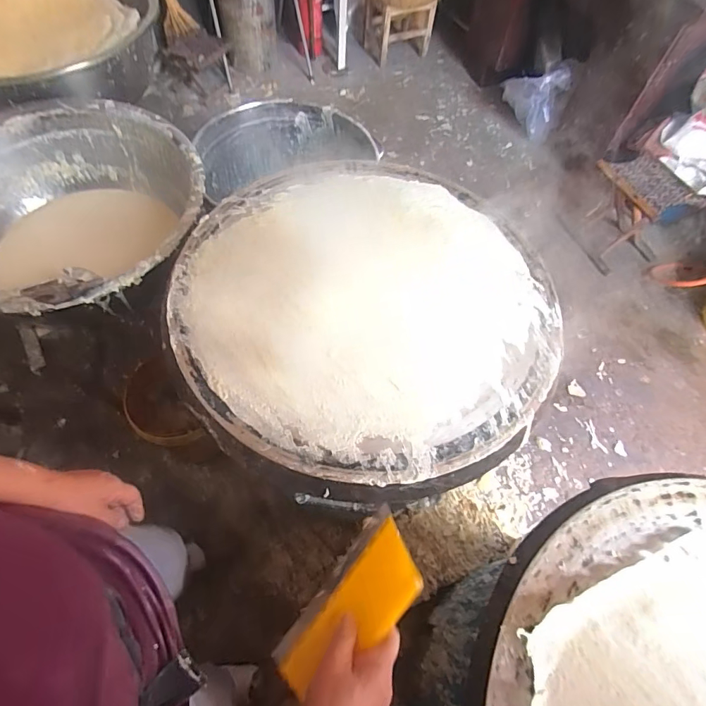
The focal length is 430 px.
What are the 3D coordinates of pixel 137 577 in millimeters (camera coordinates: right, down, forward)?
(-189, 197, 376)

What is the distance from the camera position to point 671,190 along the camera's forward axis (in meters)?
1.523

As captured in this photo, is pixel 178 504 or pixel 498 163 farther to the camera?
pixel 498 163

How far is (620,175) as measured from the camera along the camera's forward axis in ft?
5.110

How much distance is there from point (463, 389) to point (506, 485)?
82.4 cm

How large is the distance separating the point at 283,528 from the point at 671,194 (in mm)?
1727

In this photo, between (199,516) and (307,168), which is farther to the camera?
(199,516)

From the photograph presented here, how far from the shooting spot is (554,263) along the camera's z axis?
163.5 cm

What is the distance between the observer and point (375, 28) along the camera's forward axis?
2321mm

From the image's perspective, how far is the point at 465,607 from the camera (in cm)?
96.0

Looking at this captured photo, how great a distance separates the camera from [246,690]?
956 millimetres

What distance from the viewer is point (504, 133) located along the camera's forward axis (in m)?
2.069

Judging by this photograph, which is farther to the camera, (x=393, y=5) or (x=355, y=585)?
(x=393, y=5)

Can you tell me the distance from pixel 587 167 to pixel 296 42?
67.56 inches

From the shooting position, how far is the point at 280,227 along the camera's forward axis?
0.763 m

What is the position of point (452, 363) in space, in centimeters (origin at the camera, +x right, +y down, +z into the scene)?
(14.9, 1.6, 64.0)

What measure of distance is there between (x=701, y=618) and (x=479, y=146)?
211.1 cm

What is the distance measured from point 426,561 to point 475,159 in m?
1.854

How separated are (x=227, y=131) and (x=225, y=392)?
3.397 ft

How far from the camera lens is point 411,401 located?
606mm

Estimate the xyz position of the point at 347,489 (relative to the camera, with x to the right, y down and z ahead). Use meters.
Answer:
(-0.008, 0.181, 0.568)

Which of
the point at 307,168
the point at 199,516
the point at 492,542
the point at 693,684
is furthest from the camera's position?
the point at 199,516

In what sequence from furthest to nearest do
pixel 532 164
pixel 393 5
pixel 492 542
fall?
pixel 393 5 → pixel 532 164 → pixel 492 542
